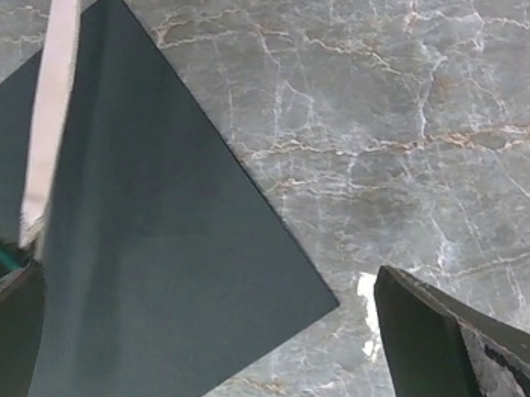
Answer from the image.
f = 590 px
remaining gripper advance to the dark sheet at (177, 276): 8.9 centimeters
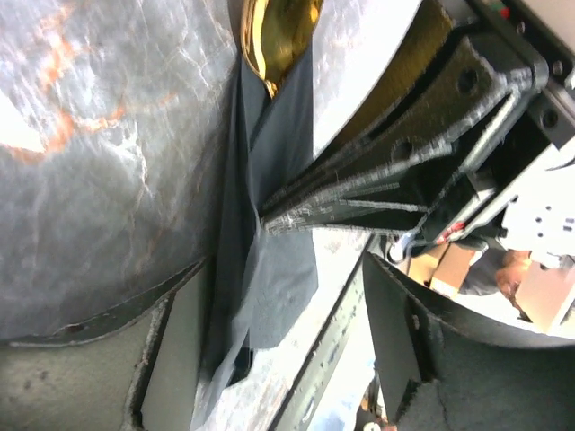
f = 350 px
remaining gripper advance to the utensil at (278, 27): 6.8 centimeters
